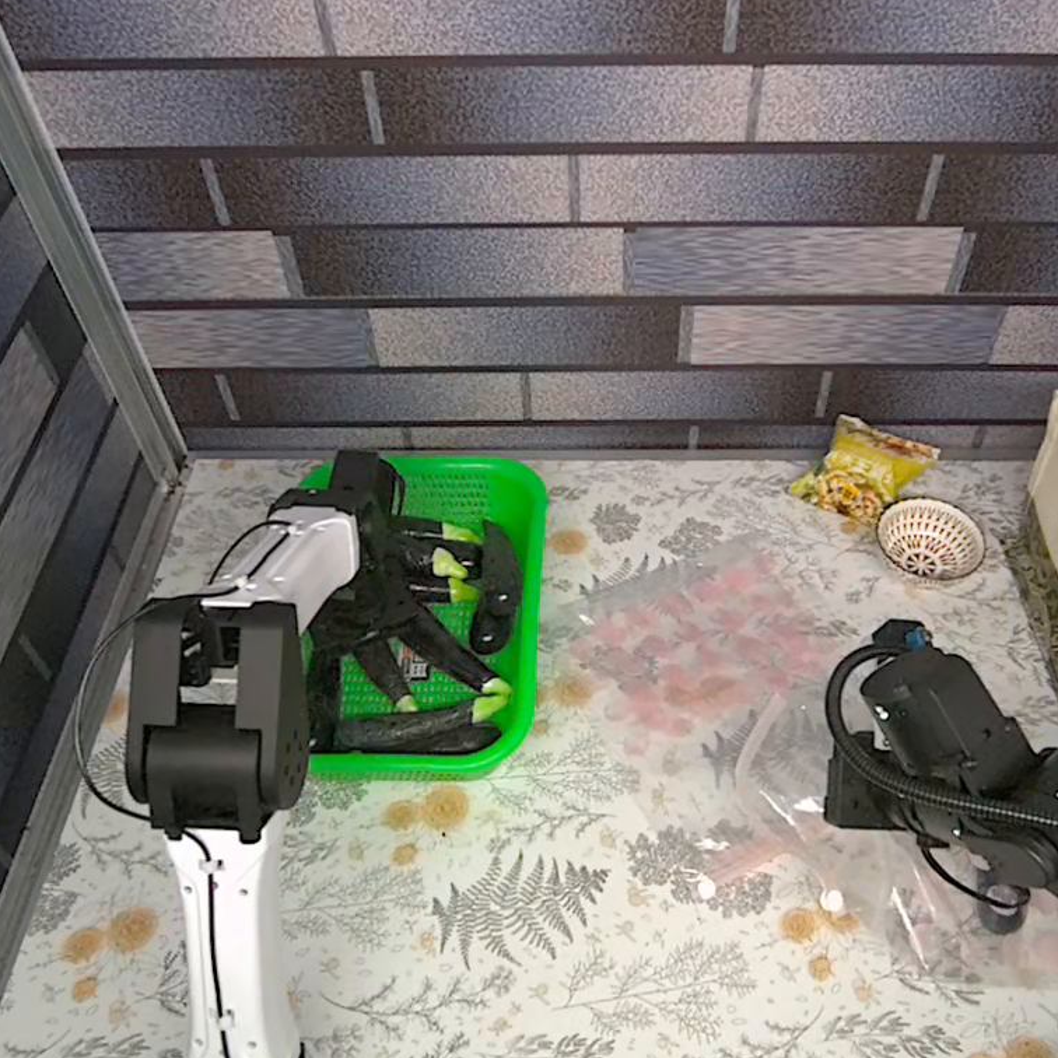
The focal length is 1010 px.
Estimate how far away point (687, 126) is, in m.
0.96
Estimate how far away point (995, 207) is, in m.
1.03
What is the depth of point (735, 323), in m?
1.14
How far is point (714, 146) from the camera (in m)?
0.98
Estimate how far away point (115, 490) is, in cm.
117.7
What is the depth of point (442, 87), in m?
0.93
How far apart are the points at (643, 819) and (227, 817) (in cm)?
44.0
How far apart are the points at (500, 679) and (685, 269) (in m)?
0.47
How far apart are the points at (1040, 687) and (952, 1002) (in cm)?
34.2
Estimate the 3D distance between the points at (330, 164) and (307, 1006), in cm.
76.6
